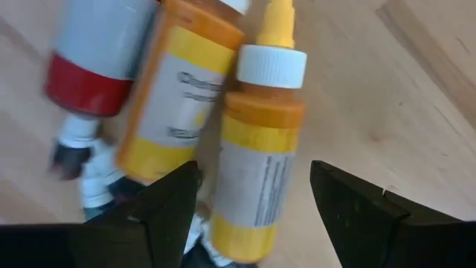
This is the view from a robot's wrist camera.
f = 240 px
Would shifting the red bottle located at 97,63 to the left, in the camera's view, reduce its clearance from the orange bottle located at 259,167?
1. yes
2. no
2
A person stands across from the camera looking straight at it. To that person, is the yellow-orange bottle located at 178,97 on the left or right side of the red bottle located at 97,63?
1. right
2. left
2
